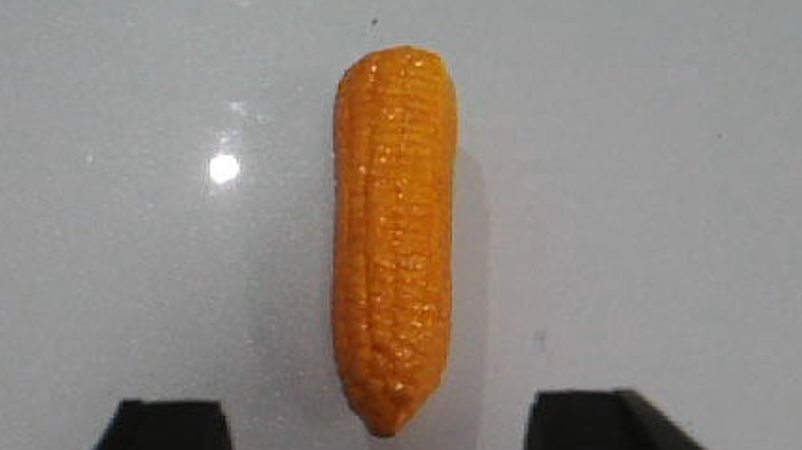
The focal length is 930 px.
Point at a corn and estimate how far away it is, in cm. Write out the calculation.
Position in the image: (396, 103)
Edge pixels: (392, 434), (397, 48)
Span in the image = sqrt((397 - 392)^2 + (434 - 48)^2) = 386 px
Physical span: about 13.2 cm
Distance from the camera = focal length * physical span / span in the image = 930 * 13.2 / 386 = 31.8 cm
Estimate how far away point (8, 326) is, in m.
0.334
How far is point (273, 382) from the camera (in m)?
0.318
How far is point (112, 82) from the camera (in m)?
0.382
